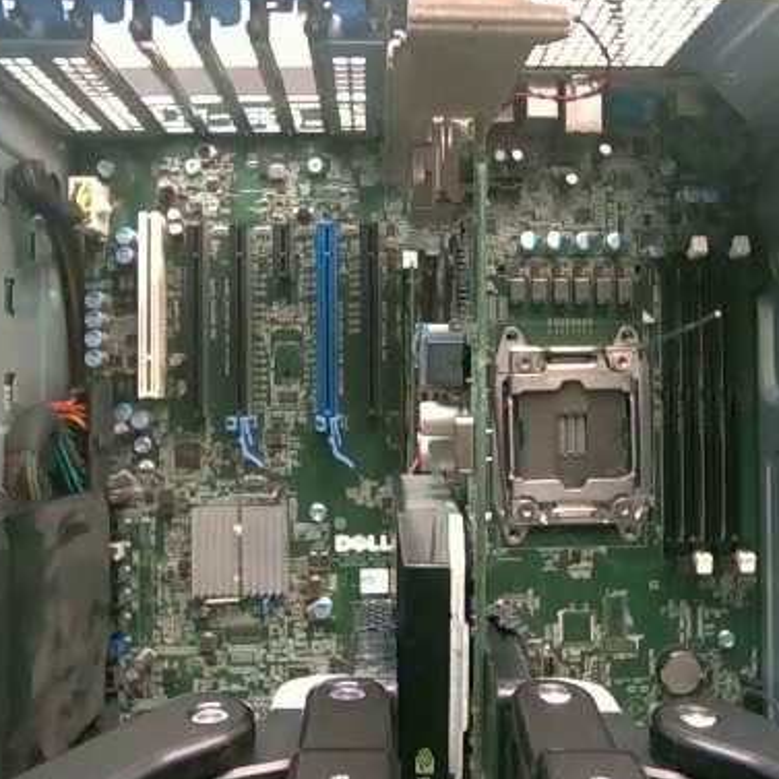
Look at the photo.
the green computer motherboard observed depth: 386mm
